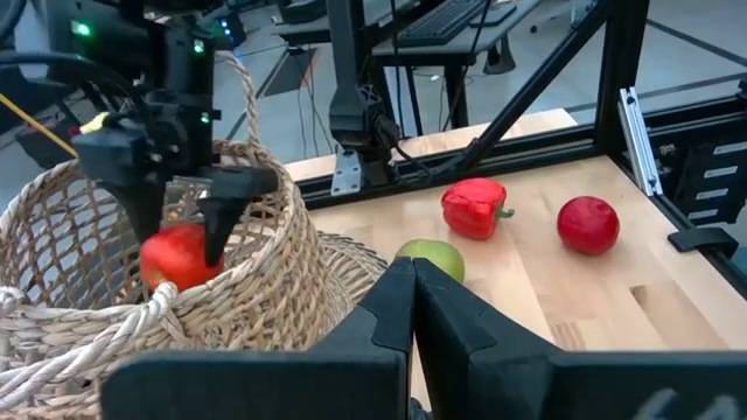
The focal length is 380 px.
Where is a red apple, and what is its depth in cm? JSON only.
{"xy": [587, 216], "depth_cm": 42.3}
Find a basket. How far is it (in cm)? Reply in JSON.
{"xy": [84, 319], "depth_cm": 24.0}
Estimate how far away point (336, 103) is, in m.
0.543
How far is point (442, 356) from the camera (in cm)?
7.4
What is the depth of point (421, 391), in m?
0.365
